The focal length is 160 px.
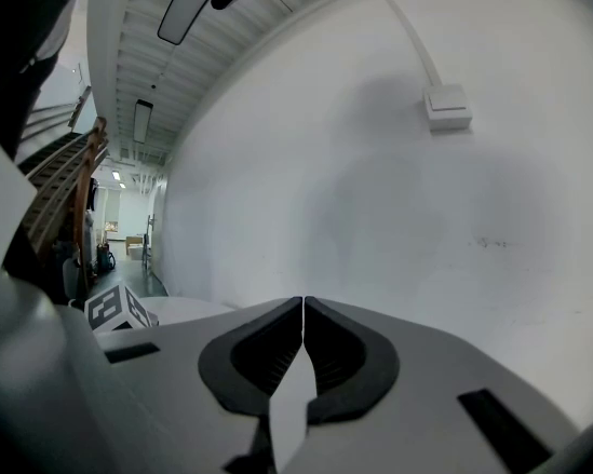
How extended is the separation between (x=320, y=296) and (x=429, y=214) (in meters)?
0.315

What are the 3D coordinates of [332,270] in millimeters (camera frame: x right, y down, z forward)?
(86, 83, 392)

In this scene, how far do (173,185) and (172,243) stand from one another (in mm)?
803

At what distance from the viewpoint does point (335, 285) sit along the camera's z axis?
0.387m

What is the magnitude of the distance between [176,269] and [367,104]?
1.947m

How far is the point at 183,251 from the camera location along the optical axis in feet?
4.192

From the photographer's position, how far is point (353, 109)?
339mm

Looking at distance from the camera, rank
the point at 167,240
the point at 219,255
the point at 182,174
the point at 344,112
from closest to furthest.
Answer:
the point at 344,112, the point at 219,255, the point at 182,174, the point at 167,240

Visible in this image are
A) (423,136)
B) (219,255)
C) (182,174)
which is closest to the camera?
(423,136)

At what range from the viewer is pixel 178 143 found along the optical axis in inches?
81.30

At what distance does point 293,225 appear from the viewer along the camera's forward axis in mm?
472

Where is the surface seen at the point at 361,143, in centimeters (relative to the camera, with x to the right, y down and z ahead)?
(15.4, -22.3, 33.5)

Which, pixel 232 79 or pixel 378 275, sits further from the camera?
pixel 232 79

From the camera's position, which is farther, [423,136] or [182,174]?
[182,174]

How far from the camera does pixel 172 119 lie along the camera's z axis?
2.003 metres

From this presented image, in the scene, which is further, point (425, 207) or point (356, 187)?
point (356, 187)

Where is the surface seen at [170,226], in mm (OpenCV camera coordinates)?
(-1564, -102, 1759)

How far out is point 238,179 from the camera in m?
0.682

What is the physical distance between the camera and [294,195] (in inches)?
18.51

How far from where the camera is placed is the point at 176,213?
152.7 centimetres

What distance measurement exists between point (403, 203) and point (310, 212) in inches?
9.08

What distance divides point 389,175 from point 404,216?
0.093 meters

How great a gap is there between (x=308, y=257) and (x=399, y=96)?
470 millimetres
